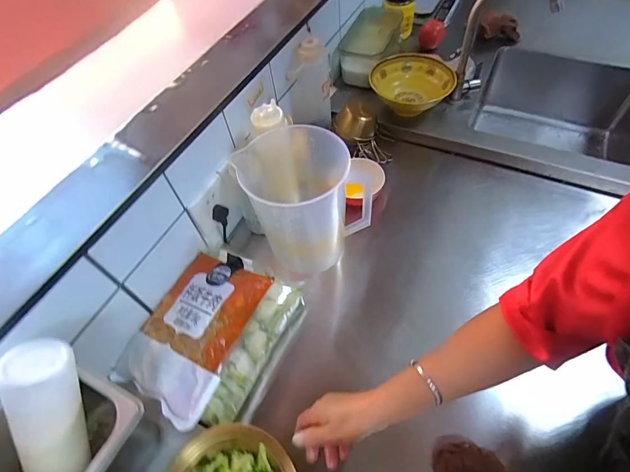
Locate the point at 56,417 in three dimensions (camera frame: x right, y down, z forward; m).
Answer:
(-0.285, 0.201, 0.408)

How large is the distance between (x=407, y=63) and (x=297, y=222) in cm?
56.4

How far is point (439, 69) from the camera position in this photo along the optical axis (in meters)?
0.858

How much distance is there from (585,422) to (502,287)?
21.5 centimetres

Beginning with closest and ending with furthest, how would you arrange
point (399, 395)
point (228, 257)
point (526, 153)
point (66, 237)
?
point (399, 395)
point (66, 237)
point (228, 257)
point (526, 153)

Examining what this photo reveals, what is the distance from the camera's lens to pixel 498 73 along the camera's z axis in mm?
1014

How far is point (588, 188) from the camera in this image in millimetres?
730

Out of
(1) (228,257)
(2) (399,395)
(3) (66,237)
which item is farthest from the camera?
(1) (228,257)

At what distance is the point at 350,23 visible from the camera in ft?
3.023

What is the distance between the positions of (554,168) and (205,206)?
0.699 m

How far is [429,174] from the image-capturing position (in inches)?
31.35

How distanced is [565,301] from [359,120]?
1.866ft

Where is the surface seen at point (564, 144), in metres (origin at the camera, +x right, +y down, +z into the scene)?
(0.718, -0.262, 1.059)

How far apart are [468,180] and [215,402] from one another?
0.633m

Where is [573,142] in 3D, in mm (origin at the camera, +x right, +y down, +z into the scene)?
(738, -267, 1051)

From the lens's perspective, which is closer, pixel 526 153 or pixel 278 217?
pixel 278 217

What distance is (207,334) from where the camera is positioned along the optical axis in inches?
21.42

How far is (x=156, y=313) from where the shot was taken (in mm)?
605

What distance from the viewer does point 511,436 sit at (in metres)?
0.622

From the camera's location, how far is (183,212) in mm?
600

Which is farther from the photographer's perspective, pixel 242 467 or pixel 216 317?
pixel 216 317

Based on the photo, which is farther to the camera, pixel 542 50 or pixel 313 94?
pixel 542 50

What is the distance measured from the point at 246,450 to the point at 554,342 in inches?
15.47
